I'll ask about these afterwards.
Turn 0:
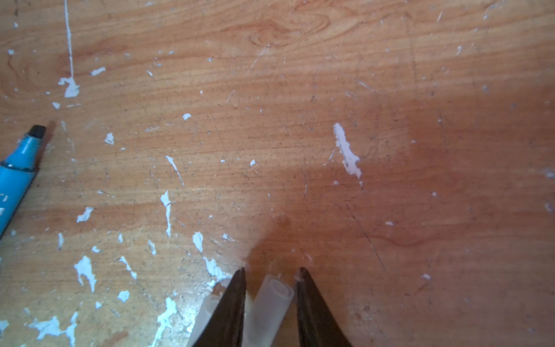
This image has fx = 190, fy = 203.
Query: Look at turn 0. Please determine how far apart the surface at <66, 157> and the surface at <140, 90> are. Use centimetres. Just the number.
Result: 6.1
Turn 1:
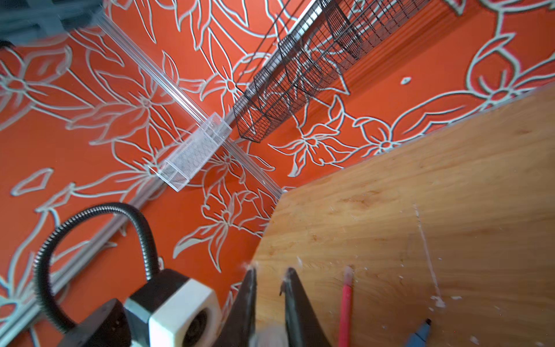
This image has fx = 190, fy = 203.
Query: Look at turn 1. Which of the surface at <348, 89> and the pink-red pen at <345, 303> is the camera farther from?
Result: surface at <348, 89>
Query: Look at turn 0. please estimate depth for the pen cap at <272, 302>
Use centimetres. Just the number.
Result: 9.1
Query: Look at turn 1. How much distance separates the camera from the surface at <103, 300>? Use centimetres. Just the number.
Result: 49.8
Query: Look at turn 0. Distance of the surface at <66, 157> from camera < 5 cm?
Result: No.
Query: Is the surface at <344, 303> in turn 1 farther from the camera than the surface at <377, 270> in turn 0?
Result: Yes.
